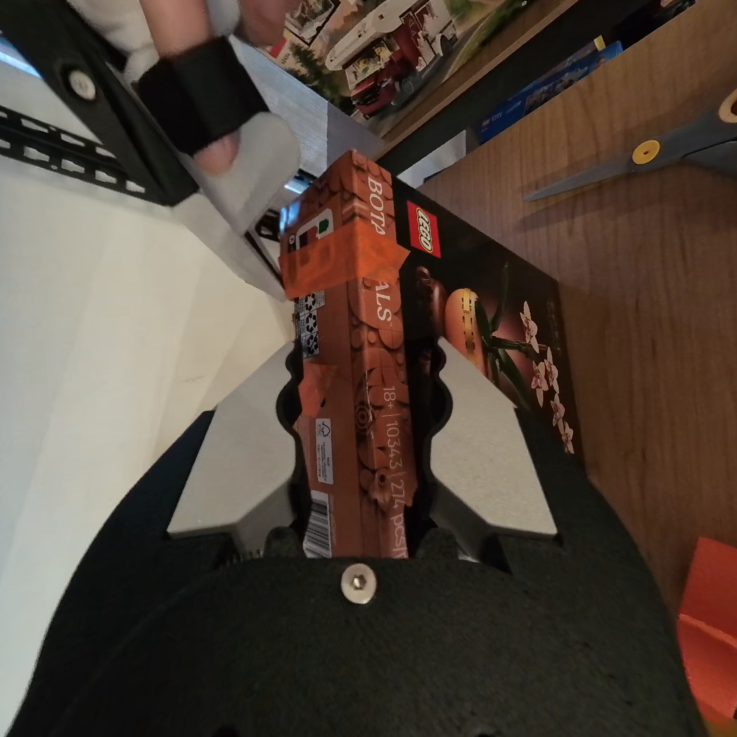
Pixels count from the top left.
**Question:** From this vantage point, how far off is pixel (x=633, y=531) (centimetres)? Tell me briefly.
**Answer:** Roughly 25.8 cm.

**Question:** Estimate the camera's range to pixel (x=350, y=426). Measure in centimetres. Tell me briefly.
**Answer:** It's about 12.9 cm away.

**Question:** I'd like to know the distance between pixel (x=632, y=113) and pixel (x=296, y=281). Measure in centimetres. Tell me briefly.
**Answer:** My estimate is 33.6 cm.

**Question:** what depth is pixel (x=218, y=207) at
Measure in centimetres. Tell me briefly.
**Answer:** About 13.2 cm.

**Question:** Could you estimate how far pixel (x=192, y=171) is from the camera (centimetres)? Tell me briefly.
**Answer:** I'd estimate 12.3 cm.

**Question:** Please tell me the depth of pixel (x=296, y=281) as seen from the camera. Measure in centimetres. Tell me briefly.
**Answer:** 15.8 cm from the camera.

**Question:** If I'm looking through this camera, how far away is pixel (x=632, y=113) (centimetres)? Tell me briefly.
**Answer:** Roughly 26.7 cm from the viewpoint.

